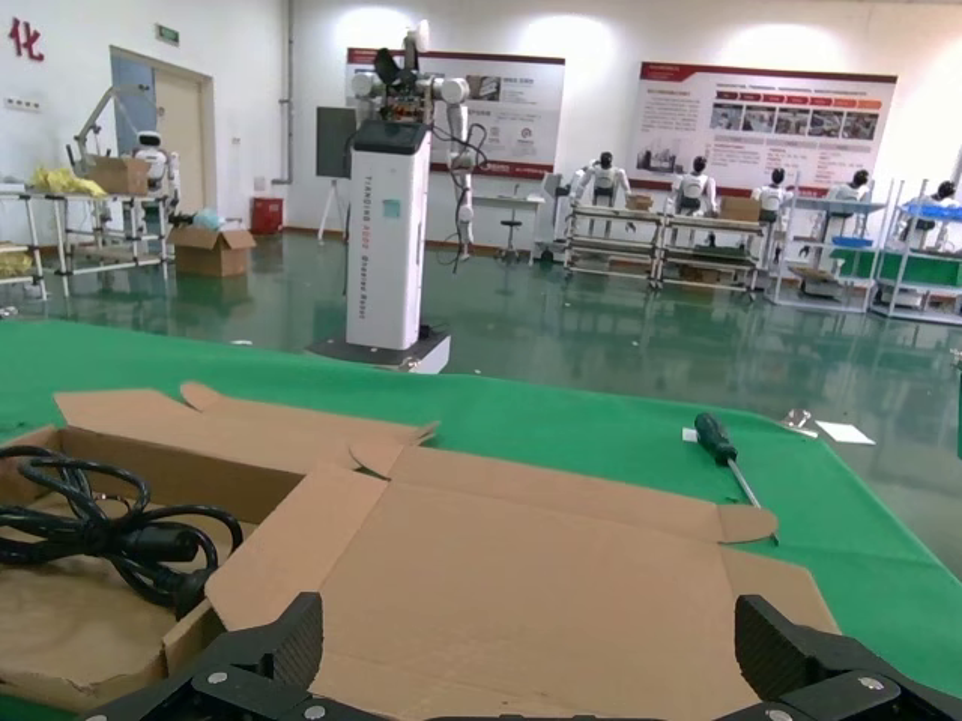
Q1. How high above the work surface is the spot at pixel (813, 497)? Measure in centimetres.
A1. 0.0 cm

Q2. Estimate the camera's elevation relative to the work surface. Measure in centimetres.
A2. 27.9 cm

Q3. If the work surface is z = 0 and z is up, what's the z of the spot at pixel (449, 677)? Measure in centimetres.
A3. 5.9 cm

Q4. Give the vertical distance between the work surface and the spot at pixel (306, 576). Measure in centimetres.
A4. 6.3 cm

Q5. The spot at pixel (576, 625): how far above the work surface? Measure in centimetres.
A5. 5.9 cm

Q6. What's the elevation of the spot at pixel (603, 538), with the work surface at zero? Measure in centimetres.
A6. 6.1 cm

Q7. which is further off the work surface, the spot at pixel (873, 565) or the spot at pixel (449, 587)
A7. the spot at pixel (449, 587)

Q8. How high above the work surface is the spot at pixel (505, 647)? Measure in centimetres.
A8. 5.9 cm

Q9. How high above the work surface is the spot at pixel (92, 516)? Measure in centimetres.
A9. 5.4 cm

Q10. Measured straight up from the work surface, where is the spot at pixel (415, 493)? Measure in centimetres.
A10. 6.1 cm

